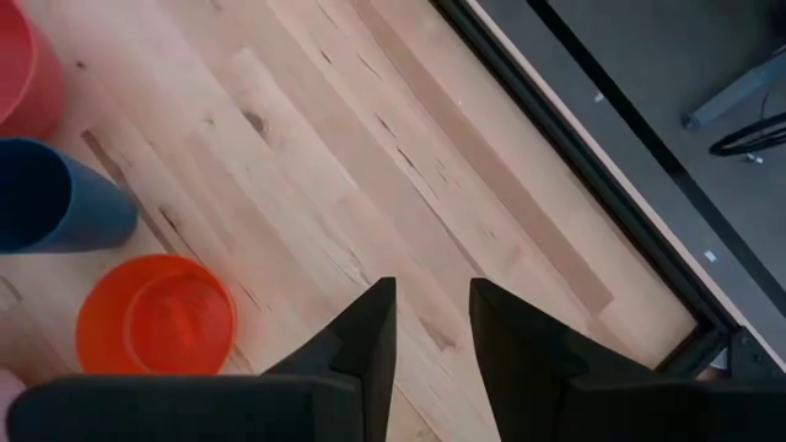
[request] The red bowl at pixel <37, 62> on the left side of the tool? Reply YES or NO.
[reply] YES
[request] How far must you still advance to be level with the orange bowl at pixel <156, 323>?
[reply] 20.0cm
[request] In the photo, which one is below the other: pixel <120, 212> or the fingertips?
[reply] the fingertips
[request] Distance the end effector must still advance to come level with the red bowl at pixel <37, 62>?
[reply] 23.4cm
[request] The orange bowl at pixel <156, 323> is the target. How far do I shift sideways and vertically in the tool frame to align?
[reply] left 22.1cm and down 14.9cm
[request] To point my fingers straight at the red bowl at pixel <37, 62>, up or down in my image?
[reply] up
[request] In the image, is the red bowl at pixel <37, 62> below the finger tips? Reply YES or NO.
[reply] NO
